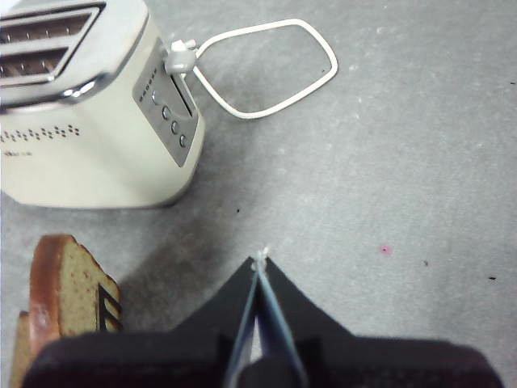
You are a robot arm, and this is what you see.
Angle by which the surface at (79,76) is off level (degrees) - 8°
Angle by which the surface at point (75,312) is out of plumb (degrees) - 15°
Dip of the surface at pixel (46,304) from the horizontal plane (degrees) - 12°
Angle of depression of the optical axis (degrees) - 54°
